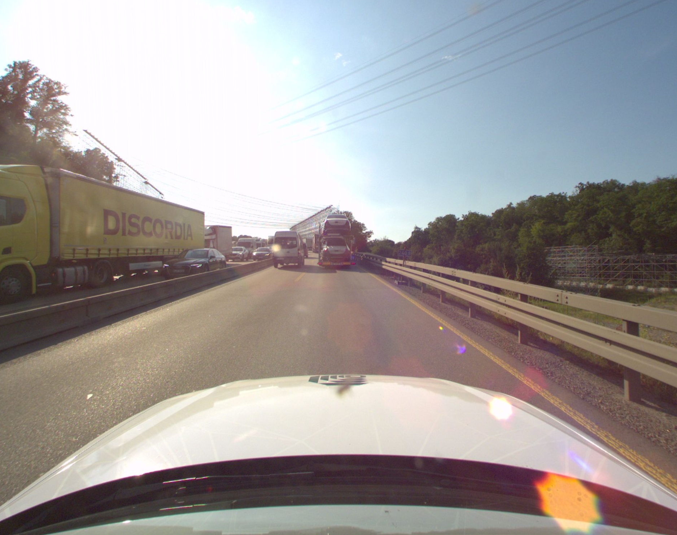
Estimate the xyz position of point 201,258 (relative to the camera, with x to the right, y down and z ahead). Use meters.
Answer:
(-6.58, -0.44, 16.77)

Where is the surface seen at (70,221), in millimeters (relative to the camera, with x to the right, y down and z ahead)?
(-9028, -1539, 11567)

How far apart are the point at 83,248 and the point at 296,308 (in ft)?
29.3

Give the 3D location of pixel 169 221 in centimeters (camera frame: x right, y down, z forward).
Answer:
(-933, -249, 1901)

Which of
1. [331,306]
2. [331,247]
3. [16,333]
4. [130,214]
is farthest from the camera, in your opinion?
[331,247]

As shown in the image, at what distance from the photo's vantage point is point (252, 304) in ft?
30.2

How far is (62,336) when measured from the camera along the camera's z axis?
6.09 m

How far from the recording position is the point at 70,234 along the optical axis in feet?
38.0

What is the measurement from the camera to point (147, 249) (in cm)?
1659

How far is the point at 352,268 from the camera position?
24.0 metres

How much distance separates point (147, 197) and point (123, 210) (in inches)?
86.0

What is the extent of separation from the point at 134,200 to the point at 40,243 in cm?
547

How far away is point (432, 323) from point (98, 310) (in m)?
6.91

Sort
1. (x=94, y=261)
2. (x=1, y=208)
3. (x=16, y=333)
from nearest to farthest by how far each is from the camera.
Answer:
(x=16, y=333), (x=1, y=208), (x=94, y=261)

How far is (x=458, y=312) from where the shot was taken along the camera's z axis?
26.8 feet

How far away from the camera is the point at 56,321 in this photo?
6245mm

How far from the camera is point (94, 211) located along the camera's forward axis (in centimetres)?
1267

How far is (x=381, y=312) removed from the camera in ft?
25.8

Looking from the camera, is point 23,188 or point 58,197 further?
point 58,197

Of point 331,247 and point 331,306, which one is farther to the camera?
point 331,247

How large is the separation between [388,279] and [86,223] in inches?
477

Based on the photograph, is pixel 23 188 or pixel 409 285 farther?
pixel 409 285

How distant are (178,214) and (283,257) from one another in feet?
23.6
